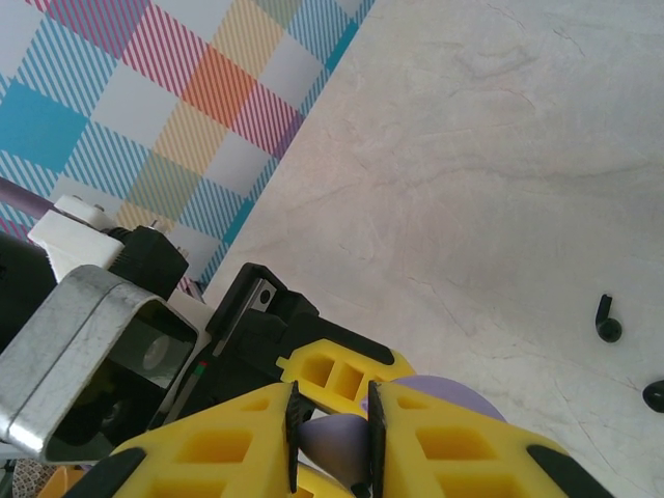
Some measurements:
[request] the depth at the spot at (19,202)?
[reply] 12.7 cm
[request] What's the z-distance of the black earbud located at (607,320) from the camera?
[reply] 26.2 cm
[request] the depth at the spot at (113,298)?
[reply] 9.5 cm
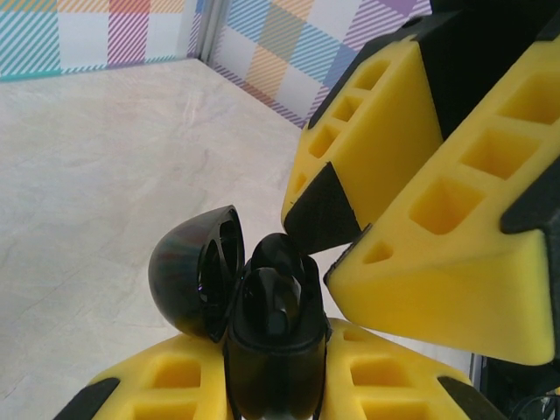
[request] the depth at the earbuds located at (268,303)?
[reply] 6.5 cm
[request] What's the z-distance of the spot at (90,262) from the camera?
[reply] 33.0 cm
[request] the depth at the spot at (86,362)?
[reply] 26.9 cm
